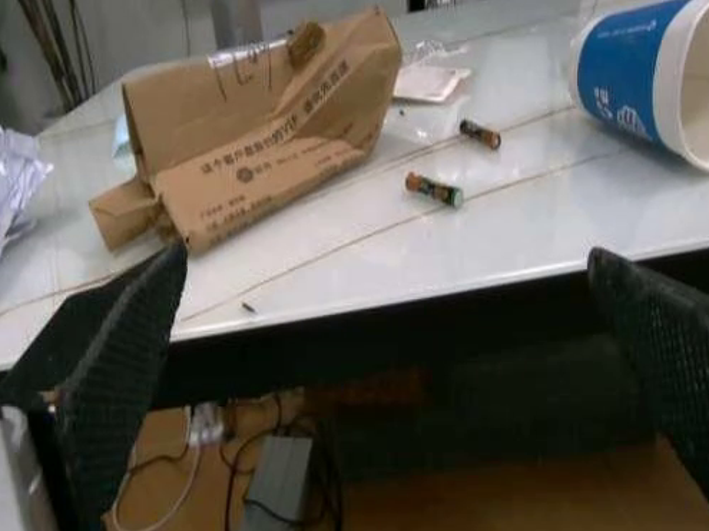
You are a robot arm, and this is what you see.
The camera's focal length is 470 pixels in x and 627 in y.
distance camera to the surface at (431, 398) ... 116.6 centimetres
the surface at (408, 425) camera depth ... 110.9 centimetres
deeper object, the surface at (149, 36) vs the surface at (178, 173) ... The surface at (149, 36)
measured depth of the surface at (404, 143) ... 40.0 centimetres
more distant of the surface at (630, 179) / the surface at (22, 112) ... The surface at (22, 112)
